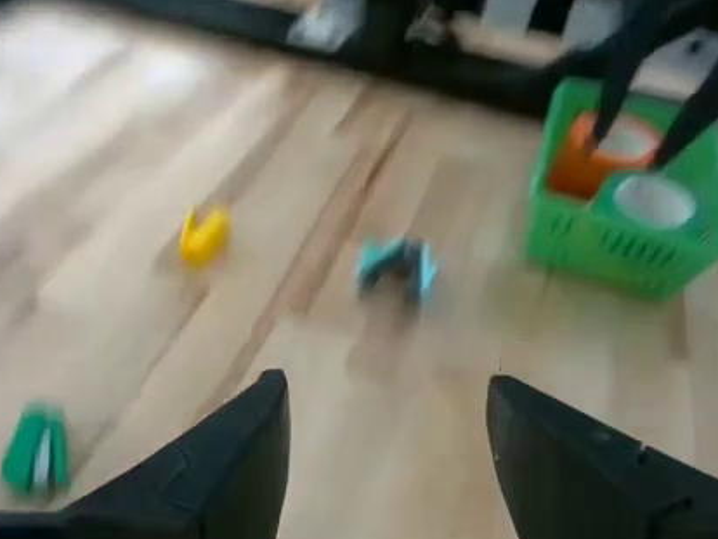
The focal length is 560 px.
1. my fingertips and the teal-and-grey staple remover, less than 37 cm apart? Write 1 for yes and 0 for no.
1
2. How much lateral travel brings the tool tip in line with the green basket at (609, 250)? [centimeters]
Looks like 15.0 cm right.
3. How far must you still advance to be level with the green basket? [centimeters]
22.7 cm in the pointing direction.
